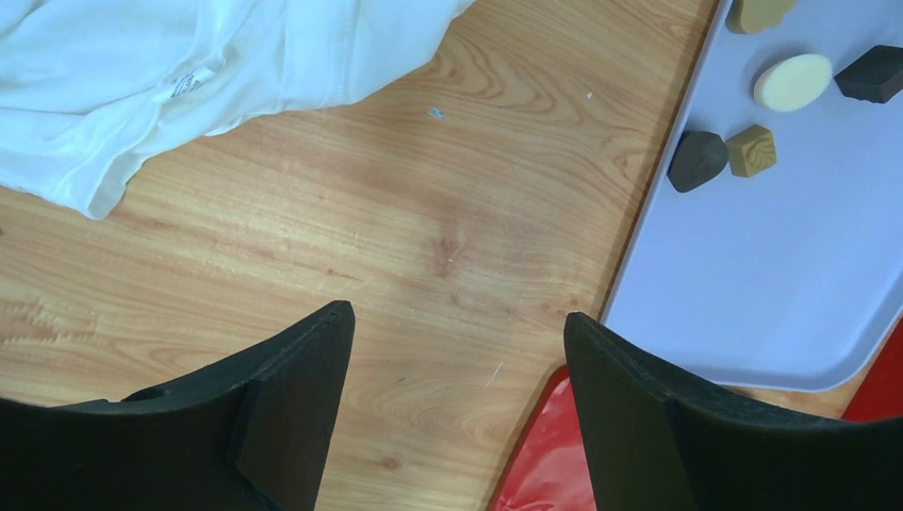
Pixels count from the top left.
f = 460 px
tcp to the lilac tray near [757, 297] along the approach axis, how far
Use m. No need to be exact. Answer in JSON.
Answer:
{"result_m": 0.11}
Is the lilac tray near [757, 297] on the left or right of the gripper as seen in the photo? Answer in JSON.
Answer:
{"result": "right"}
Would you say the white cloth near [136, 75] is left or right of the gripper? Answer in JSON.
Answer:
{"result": "left"}
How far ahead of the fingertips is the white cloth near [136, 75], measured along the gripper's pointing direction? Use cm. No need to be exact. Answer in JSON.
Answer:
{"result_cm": 10}
